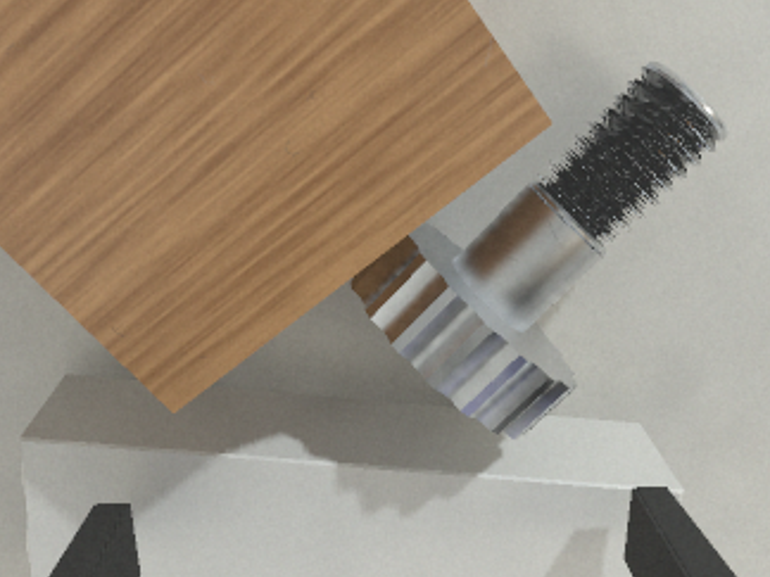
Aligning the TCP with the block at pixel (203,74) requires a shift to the left.
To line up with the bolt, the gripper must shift right.
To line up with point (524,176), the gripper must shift right.
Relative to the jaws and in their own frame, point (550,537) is 3.6 cm to the right, 0.9 cm down and 1.0 cm forward.
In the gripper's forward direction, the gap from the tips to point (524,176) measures 3.6 cm.
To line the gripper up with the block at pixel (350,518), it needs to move 0.7 cm to the left.
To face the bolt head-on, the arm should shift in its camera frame up.
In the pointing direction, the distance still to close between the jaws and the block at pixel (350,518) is 0.9 cm.
